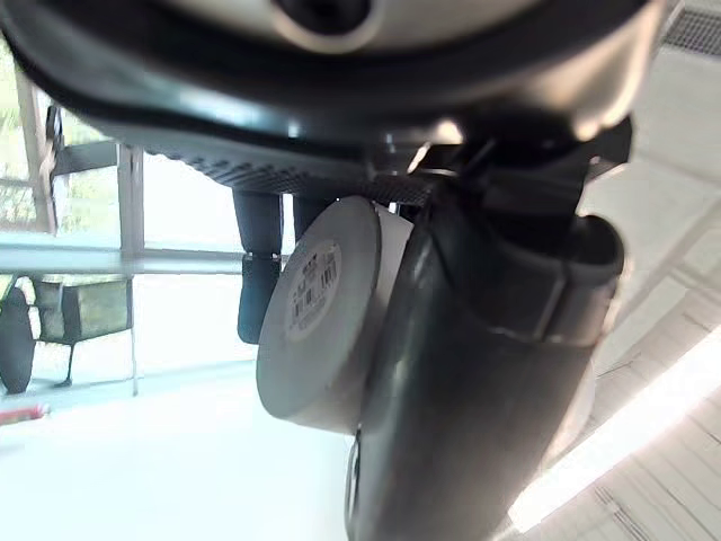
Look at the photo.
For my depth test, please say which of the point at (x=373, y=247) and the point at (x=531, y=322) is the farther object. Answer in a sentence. Between the point at (x=373, y=247) and the point at (x=531, y=322), the one lying at greater depth is the point at (x=373, y=247).
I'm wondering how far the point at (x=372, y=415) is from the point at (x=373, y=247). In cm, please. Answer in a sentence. Between the point at (x=373, y=247) and the point at (x=372, y=415), the distance is 3.8 cm.
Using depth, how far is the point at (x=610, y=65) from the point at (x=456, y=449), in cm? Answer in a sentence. The straight-line distance between the point at (x=610, y=65) and the point at (x=456, y=449) is 6.2 cm.
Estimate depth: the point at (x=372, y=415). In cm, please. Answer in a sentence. Relative to the camera, the point at (x=372, y=415) sits at a depth of 7.2 cm.
